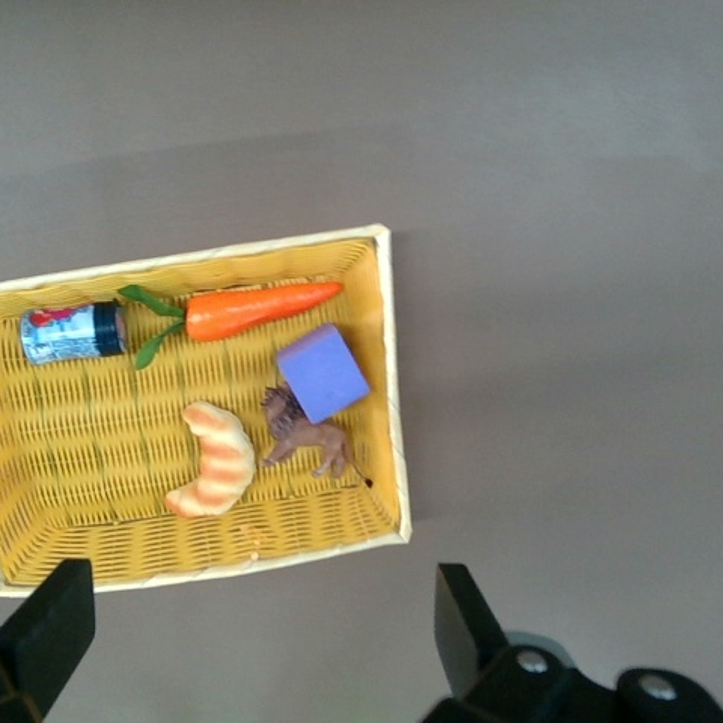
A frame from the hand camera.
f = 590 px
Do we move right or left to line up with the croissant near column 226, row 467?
left

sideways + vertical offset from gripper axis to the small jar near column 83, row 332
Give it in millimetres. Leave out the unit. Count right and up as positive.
(-175, 48)

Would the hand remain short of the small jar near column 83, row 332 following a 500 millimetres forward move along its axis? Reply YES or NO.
NO

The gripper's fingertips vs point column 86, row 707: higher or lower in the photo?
higher

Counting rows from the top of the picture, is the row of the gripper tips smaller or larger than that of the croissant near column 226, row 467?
larger

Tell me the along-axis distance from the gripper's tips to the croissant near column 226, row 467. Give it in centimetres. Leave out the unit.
36.8

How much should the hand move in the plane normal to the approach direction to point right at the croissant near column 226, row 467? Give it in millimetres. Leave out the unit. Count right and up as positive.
(-62, -79)

